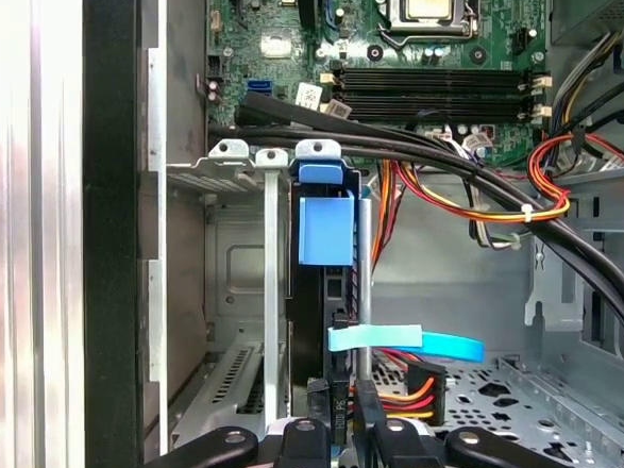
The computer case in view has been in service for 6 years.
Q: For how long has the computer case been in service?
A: 6 years
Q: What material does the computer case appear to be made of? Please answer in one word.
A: Metal
Q: Tell me the depth offset from the point at (325, 291) to the point at (6, 3).
A: 14.7 cm
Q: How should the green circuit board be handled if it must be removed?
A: Gently, by its edges
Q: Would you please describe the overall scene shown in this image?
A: The image shows the interior of an open computer case, with a green circuit board at the top and bundles of cables crossing the middle. Blue plastic parts and light blue strips stand out near the centre. Black gripper parts are visible along the bottom edge.
